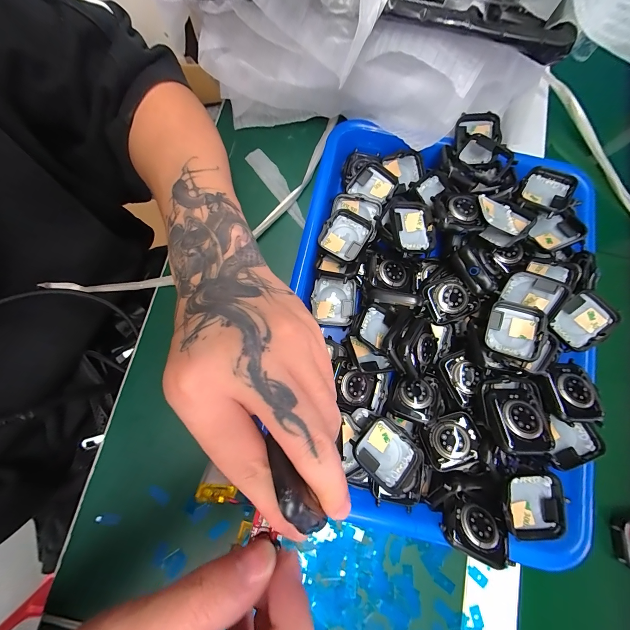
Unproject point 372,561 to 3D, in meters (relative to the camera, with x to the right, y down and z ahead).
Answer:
(0.044, 0.189, 0.219)

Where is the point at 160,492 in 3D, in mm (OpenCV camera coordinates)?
(-121, 140, 225)

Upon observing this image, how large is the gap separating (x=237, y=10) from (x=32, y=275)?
10.29 inches

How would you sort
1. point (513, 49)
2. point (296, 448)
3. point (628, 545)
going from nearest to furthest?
1. point (296, 448)
2. point (513, 49)
3. point (628, 545)

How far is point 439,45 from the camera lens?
0.199 meters

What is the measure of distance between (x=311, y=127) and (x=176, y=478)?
346mm

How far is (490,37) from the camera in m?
0.189

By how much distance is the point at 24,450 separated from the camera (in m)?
0.263

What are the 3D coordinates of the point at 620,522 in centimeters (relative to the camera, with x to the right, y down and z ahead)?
(24.3, 16.5, 22.8)

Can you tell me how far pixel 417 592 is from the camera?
8.51 inches

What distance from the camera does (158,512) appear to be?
22.1cm

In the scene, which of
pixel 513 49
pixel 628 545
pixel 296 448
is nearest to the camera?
pixel 296 448

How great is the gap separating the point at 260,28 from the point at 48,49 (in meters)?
0.139

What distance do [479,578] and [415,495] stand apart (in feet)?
0.297

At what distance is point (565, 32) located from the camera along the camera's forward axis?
0.178m

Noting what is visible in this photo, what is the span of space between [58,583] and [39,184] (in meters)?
0.297

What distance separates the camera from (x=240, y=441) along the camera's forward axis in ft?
0.371

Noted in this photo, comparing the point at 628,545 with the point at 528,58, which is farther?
the point at 628,545

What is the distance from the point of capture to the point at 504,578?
0.218m

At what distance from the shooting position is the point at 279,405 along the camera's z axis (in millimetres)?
109

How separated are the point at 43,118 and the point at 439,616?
0.463 metres

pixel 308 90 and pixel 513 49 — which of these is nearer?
pixel 513 49
